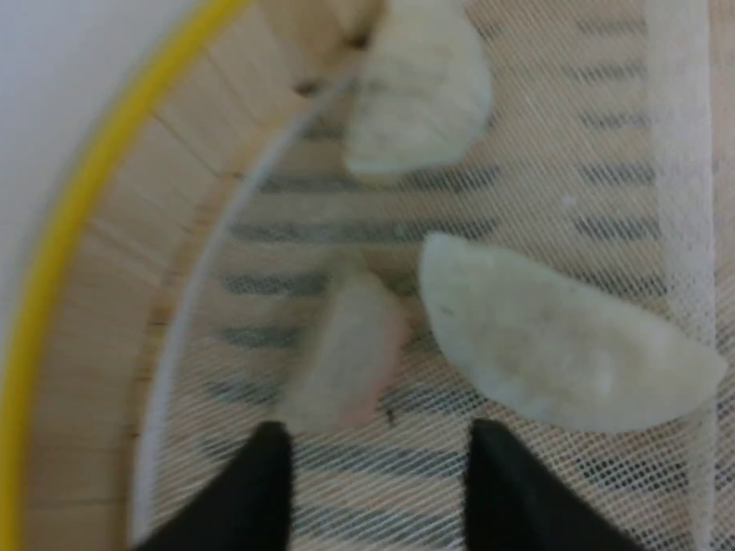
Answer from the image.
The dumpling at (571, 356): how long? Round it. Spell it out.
Seven centimetres

